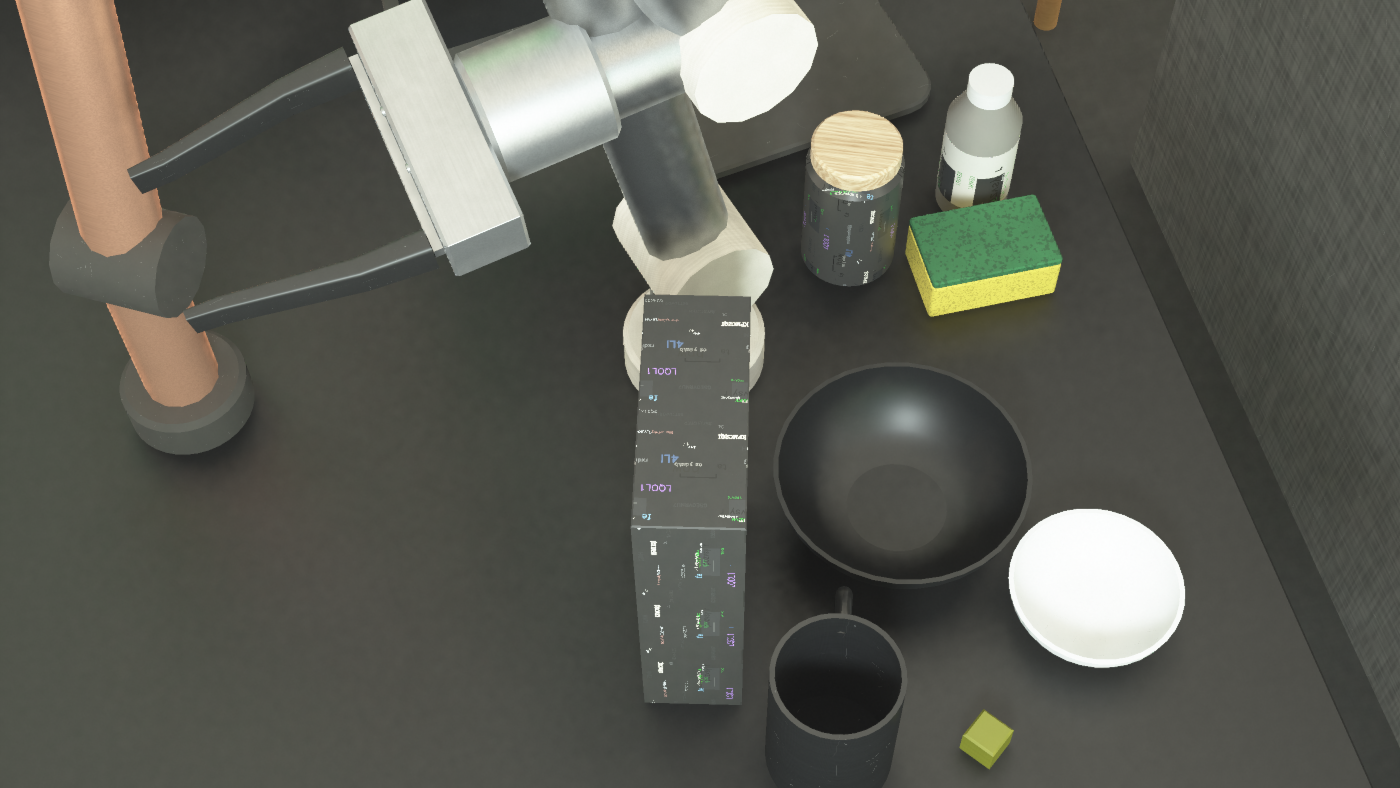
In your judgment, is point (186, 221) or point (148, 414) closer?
point (186, 221)

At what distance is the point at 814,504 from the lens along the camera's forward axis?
1.197 metres

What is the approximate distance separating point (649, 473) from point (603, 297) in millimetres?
351

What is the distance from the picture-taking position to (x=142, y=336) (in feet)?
3.767

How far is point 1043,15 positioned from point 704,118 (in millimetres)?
999

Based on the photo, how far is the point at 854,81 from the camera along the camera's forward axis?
1398mm

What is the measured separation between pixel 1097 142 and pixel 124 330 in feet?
4.372

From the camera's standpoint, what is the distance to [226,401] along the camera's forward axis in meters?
1.216

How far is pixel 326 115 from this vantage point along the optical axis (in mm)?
1397

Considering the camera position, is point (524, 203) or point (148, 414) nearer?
point (148, 414)

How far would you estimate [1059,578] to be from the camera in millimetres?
1175

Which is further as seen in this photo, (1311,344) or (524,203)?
(1311,344)

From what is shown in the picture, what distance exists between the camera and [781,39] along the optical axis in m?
0.947

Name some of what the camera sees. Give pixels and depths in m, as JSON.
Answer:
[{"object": "sponge", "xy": [982, 255], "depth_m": 1.271}, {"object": "jar", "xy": [852, 198], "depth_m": 1.221}]

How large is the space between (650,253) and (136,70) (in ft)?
1.676

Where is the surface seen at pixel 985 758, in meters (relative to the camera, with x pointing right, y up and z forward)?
(0.168, -0.214, 1.102)

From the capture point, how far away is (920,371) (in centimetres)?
120.8

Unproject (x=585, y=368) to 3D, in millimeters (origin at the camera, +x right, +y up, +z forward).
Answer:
(-77, 17, 1270)
